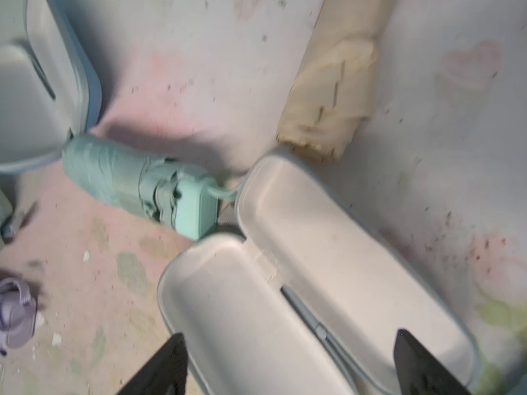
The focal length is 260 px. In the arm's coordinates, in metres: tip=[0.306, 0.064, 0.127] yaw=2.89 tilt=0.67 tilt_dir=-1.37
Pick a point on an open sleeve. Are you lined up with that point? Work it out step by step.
Open sleeve: at (311, 274)
Going straight down, the gripper lands at: (334, 282)
Offset right in the image ≈ -0.018 m
Offset up in the image ≈ 0.005 m
Image right, in the arm's axes = (cos(yaw), sin(yaw)) = (cos(2.89), sin(2.89)) = (-0.969, 0.249)
Image up, in the arm's axes = (-sin(yaw), cos(yaw)) = (-0.249, -0.969)
Move = offset right × image right + offset up × image up = -0.018 × (-0.969, 0.249) + 0.005 × (-0.249, -0.969) = (0.016, -0.009) m
Target = tip + move = (0.306, 0.064) + (0.016, -0.009) = (0.322, 0.055) m
Distance to move = √(0.016² + (-0.009)²) = 0.018 m
Lined up (within 0.02 m)? 0.018 < 0.02, so yes
